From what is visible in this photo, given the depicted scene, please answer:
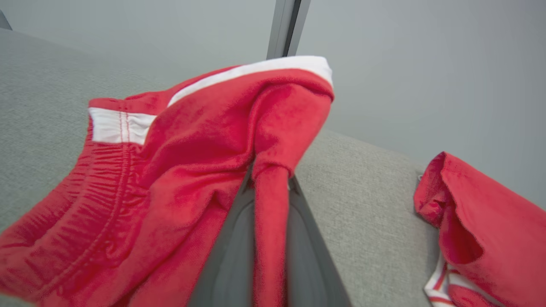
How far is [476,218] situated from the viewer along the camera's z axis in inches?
6.28

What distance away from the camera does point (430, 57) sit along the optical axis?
0.400 metres

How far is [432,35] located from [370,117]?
0.652 feet

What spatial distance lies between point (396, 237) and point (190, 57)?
586 millimetres

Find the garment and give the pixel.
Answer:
[192,162]

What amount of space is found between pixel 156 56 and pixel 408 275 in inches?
27.36

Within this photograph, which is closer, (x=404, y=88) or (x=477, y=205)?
(x=477, y=205)

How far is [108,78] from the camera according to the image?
0.245 metres

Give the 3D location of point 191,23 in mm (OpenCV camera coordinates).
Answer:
(-190, -300, 491)

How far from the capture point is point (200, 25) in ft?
1.603

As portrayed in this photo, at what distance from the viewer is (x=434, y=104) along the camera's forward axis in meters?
0.452

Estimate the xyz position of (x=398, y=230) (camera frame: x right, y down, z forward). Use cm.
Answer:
(10.6, 6.7, 17.3)

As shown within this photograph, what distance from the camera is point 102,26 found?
1.852 feet

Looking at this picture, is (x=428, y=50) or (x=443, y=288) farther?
(x=428, y=50)

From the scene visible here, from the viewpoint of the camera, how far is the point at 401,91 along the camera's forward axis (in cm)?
45.6

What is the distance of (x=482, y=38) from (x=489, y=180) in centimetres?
32.3

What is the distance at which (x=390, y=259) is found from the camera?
15.1cm

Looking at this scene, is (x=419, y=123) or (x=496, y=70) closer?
(x=496, y=70)
